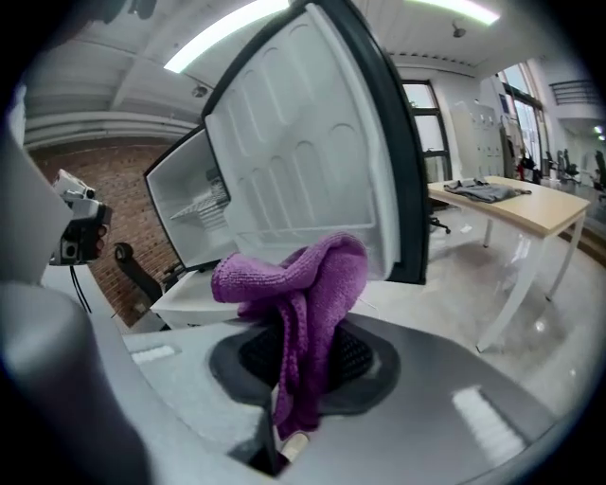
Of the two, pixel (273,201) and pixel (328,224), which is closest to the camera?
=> pixel (328,224)
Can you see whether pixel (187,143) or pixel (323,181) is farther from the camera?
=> pixel (187,143)
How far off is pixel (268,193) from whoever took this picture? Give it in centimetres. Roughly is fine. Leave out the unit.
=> 25
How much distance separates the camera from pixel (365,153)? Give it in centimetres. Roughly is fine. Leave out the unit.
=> 14
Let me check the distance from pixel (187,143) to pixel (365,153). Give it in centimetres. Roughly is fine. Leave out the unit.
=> 52
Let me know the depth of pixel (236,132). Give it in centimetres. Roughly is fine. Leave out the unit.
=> 21
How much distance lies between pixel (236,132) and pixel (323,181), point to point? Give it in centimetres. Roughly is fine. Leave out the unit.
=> 20
